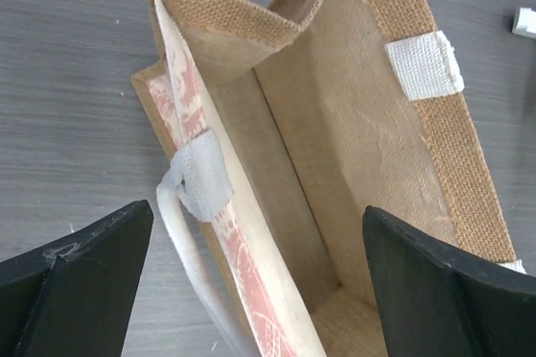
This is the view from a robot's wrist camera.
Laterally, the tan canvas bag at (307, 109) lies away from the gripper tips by 4 centimeters to the right.
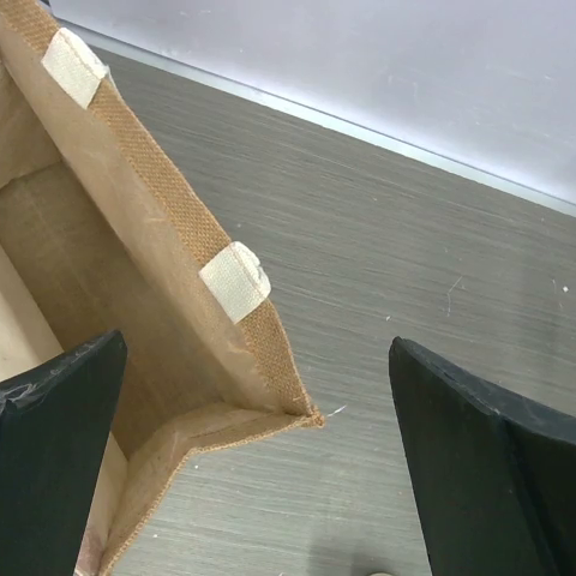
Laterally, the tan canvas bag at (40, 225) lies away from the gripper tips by 23 centimeters to the left.
